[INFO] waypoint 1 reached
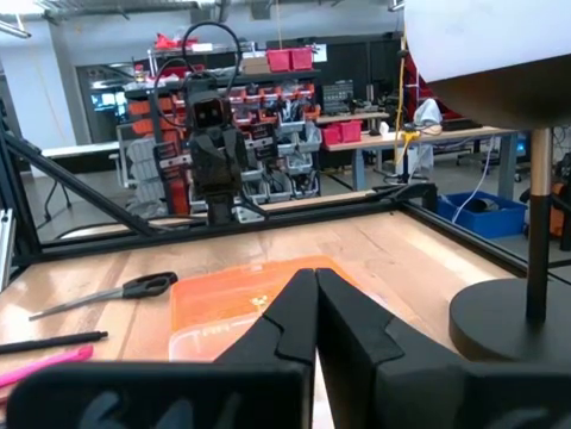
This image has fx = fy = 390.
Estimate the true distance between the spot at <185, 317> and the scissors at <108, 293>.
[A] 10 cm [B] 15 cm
B
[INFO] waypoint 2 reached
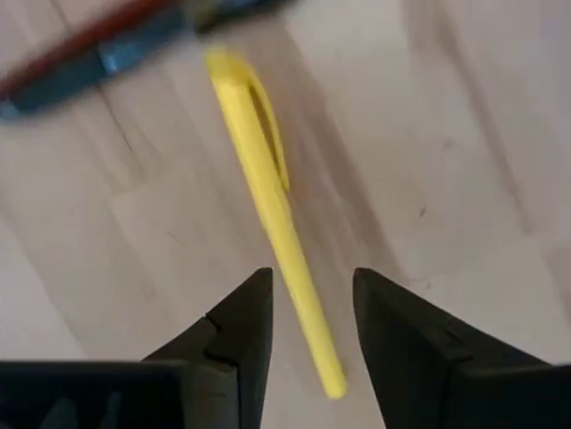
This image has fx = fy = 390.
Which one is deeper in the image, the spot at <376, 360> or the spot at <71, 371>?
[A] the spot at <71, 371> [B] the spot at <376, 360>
B
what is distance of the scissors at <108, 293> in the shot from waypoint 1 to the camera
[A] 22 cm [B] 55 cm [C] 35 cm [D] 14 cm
B
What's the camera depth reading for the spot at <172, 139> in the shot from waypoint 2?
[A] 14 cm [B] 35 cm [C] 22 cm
A
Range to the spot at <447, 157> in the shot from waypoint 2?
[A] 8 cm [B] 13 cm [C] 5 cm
B
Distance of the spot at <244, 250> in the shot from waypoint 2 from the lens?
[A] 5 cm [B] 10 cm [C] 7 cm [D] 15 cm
D
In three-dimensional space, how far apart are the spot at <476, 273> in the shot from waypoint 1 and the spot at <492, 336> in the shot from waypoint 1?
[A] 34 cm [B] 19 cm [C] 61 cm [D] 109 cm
B
